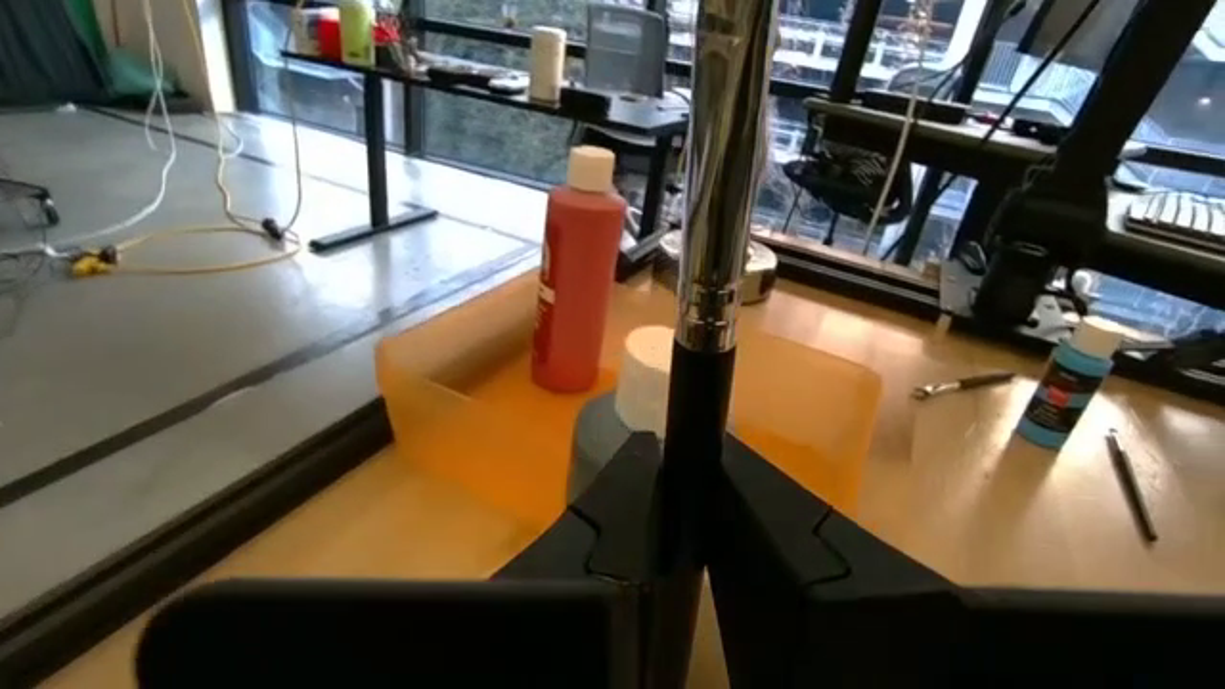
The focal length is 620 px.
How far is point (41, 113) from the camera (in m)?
3.740
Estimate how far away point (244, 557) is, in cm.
28.2
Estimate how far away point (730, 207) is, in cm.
7.3
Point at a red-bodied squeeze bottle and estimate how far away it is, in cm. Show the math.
Location: (577, 288)
Edges: (556, 390), (596, 149)
Size in pixels = sqrt((596 - 556)^2 + (390 - 149)^2) = 244 px
Physical size ≈ 16.6 cm
Distance = focal length * physical size / size in pixels = 620 * 16.6 / 244 = 42.2 cm
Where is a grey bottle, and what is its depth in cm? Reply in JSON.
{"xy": [649, 374], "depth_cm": 16.5}
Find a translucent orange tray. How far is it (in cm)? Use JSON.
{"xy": [431, 391], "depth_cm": 31.4}
